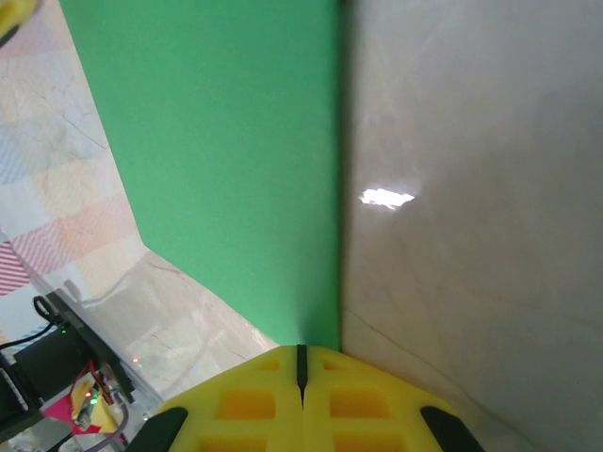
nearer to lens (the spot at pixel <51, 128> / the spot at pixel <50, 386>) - the spot at pixel <51, 128>
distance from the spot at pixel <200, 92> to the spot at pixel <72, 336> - 16.8 in
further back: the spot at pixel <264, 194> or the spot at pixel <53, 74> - the spot at pixel <53, 74>
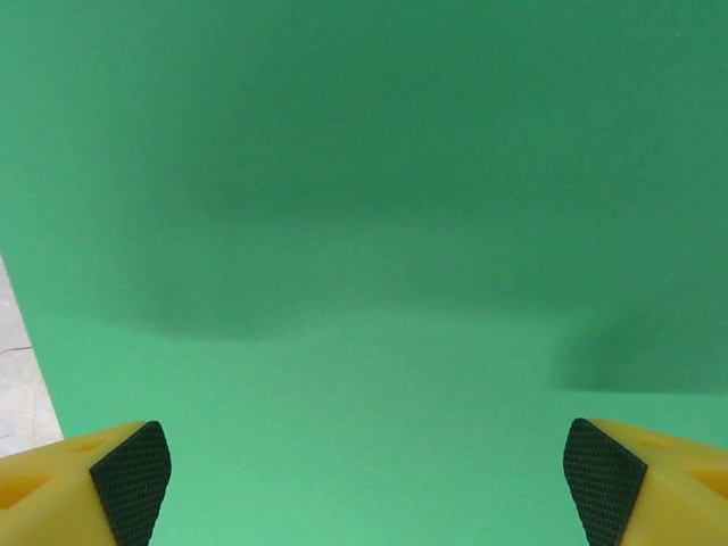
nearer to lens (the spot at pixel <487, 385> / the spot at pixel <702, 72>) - the spot at pixel <702, 72>
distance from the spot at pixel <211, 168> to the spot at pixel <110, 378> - 2.7 in
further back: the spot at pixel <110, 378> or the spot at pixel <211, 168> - the spot at pixel <110, 378>
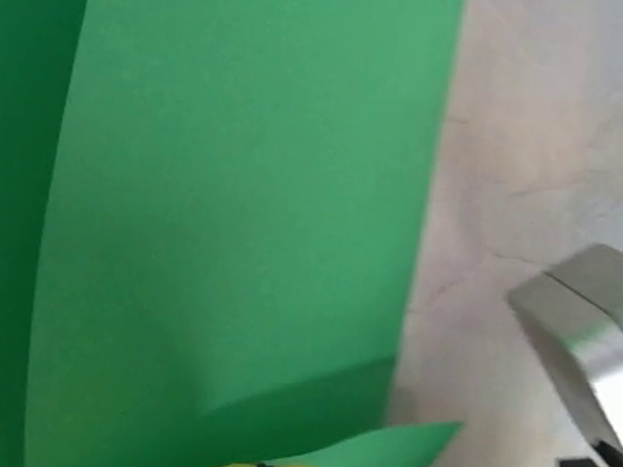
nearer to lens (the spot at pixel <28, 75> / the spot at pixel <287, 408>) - the spot at pixel <28, 75>
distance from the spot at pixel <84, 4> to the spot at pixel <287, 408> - 3.0 in
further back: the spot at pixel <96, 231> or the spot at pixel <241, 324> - the spot at pixel <241, 324>
